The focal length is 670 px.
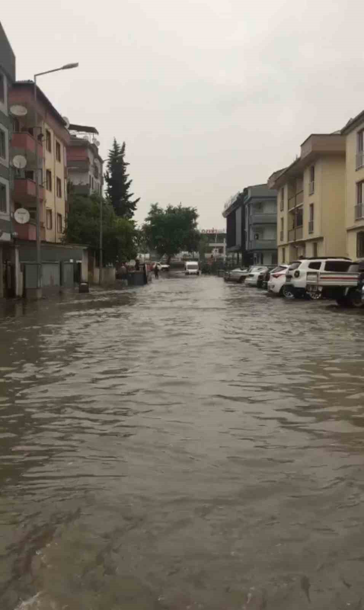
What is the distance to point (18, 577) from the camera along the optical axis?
3.36 m

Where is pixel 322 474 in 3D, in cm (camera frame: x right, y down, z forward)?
(105, 126, 500)

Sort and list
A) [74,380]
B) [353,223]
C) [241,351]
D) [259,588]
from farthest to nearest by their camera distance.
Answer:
[353,223] → [241,351] → [74,380] → [259,588]

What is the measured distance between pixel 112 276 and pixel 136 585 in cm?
5894

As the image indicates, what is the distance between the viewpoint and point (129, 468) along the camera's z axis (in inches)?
204

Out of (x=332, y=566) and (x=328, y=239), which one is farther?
(x=328, y=239)

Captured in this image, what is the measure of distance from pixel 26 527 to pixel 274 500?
1.61m

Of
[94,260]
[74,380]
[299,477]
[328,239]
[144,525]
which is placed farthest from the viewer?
[94,260]

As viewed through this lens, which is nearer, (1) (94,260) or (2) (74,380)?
(2) (74,380)

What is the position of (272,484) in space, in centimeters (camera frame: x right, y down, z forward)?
(64, 128, 477)

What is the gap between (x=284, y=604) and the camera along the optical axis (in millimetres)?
3076

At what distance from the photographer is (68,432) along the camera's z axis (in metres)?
6.29

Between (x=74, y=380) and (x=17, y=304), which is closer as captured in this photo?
(x=74, y=380)

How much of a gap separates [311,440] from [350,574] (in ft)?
8.64

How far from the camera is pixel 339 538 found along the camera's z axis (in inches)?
150

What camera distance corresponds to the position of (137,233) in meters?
56.1

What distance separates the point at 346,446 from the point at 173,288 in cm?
4000

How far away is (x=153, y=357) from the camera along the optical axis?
11312mm

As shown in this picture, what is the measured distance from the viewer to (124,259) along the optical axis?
58000 millimetres

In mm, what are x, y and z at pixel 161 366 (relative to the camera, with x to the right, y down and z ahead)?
(-319, 950, 10266)

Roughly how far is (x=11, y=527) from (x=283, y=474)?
205cm

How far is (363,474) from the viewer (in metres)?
4.98

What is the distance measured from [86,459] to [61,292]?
31.7m
